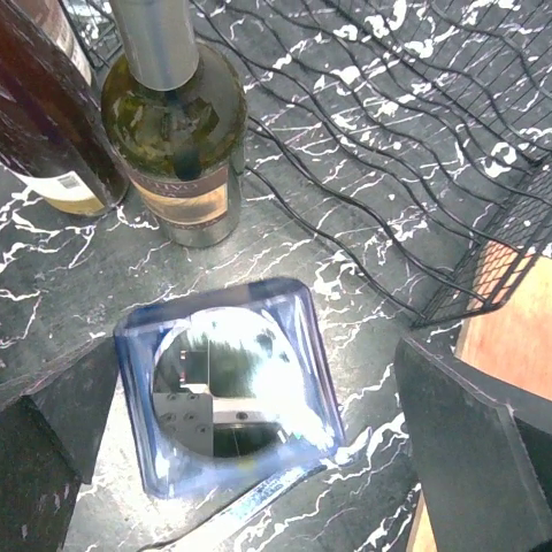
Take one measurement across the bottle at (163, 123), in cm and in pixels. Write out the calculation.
Actual span ≈ 6.9 cm
Opposite edges: (104, 123), (245, 123)
Apparent span = 245 − 104 = 141 px
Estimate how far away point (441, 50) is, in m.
0.471
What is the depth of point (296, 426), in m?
0.137
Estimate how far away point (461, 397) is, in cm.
9.9
